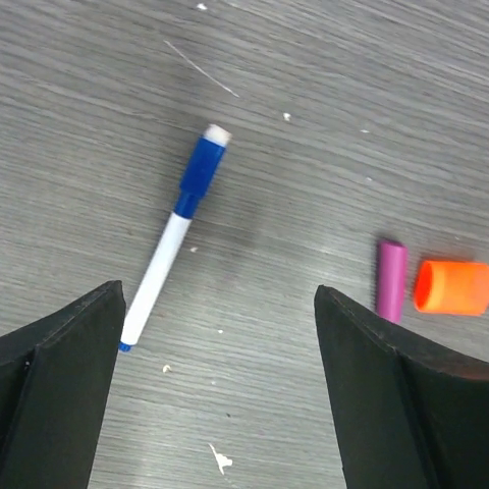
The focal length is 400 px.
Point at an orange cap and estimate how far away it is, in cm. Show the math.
Pixel: (451, 287)
Opposite edges: (452, 313), (455, 262)
Size in the image = sqrt((455 - 452)^2 + (313 - 262)^2) = 51 px
Physical size: about 2.5 cm
Depth = focal length * physical size / size in the image = 400 * 2.5 / 51 = 19.6 cm
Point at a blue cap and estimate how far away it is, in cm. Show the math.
Pixel: (211, 145)
Opposite edges: (180, 216), (219, 127)
Size in the image = sqrt((219 - 180)^2 + (216 - 127)^2) = 97 px
Physical size: about 4.0 cm
Depth = focal length * physical size / size in the image = 400 * 4.0 / 97 = 16.5 cm
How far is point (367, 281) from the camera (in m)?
0.201
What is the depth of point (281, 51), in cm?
16.6
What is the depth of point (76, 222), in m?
0.179
